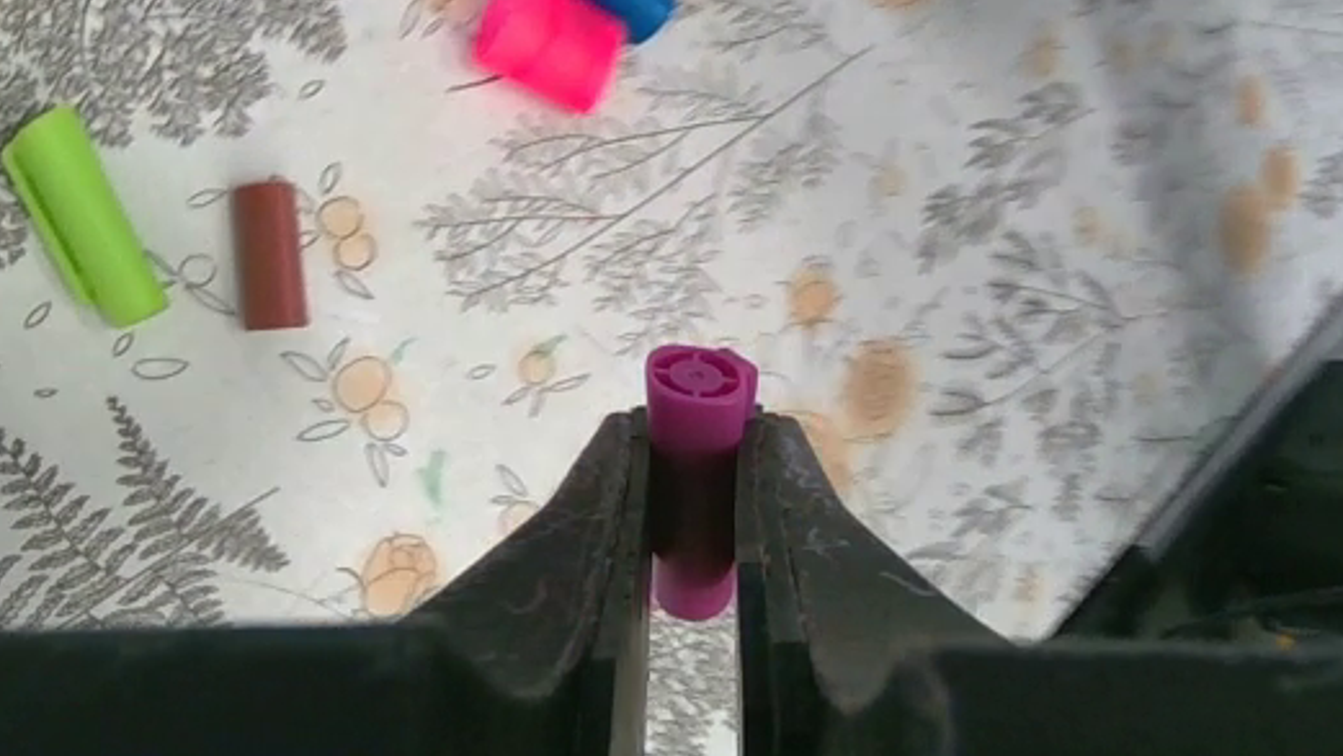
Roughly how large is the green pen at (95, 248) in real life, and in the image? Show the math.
Physical size ≈ 4.1 cm
Opposite edges: (31, 120), (132, 323)
Size in the image = √((132 − 31)² + (323 − 120)²) = 227 px
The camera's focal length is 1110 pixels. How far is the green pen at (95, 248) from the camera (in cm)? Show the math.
Depth = focal length × physical size ÷ size in the image = 1110 × 4.1 ÷ 227 = 20.0 cm
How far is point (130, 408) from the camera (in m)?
0.217
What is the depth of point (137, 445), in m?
0.218
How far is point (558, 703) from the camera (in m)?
0.053
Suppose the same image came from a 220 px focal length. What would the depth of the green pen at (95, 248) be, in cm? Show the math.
Depth = focal length × physical size ÷ size in the image = 220 × 4.1 ÷ 227 = 4.0 cm
